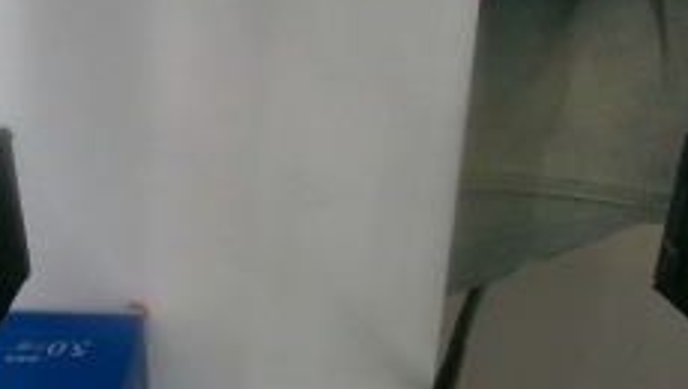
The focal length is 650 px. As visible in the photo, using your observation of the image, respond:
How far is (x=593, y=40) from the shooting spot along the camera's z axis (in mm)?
404

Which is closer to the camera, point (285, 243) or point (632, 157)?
point (285, 243)

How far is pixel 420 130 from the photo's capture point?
11.23 inches

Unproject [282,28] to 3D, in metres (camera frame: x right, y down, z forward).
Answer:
(-0.025, -0.068, 0.261)

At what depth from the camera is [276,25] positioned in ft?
0.853

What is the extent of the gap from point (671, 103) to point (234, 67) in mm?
268

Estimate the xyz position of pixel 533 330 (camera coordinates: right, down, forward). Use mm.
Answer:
(300, 215, 1103)

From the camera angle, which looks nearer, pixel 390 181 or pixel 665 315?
pixel 390 181

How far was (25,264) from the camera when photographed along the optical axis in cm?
9.2

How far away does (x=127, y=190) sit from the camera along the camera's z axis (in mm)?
281

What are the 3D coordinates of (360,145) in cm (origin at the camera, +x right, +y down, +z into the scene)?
(0.7, -2.2, 28.5)

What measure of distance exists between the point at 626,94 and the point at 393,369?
21.3 cm

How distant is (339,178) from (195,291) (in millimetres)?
87

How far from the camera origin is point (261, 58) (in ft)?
0.868

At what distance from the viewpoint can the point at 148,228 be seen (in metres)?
0.289

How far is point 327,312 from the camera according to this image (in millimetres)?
316

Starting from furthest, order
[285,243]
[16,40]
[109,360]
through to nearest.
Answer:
1. [285,243]
2. [109,360]
3. [16,40]

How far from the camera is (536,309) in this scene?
1.086 metres

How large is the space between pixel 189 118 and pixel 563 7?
0.873 feet

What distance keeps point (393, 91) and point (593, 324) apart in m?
0.953

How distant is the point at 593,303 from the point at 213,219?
938 mm

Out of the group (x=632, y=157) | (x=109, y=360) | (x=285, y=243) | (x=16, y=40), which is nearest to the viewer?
(x=16, y=40)

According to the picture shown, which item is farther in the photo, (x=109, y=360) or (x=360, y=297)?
(x=360, y=297)
